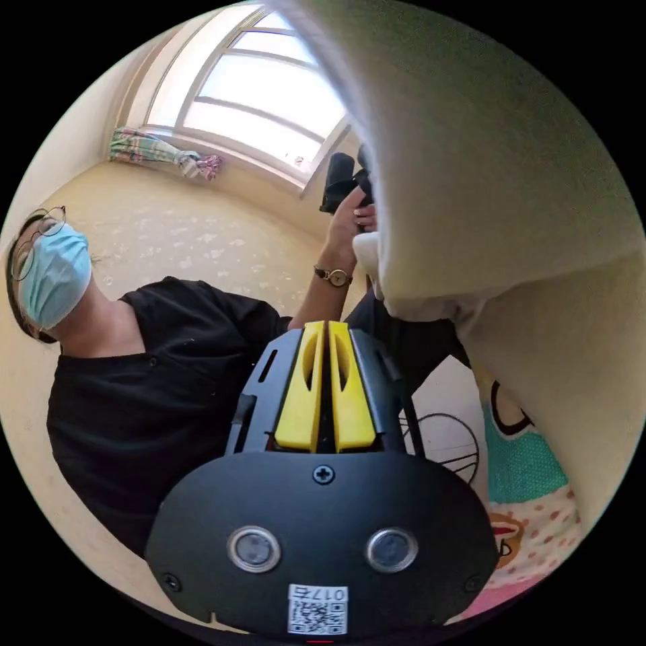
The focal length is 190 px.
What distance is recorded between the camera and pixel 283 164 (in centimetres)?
155.4

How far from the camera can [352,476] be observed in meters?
0.044

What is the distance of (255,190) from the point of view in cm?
170.3
